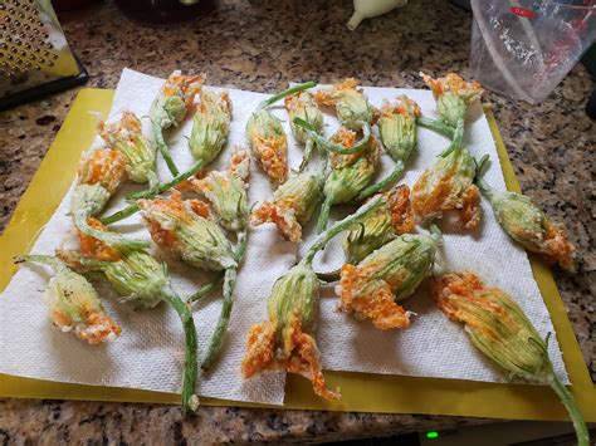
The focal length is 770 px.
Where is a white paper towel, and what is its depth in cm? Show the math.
Pixel: (457, 255)
Opposite edges: (411, 373), (477, 104)
Span in pixels = √((477 - 411)² + (373 - 104)²) = 277 px
Actual span ≈ 23.0 cm
Depth = focal length × actual span / span in pixels = 770 × 23.0 / 277 = 63.9 cm
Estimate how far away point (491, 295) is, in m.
0.640
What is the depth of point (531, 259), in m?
0.697
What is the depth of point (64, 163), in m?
0.759
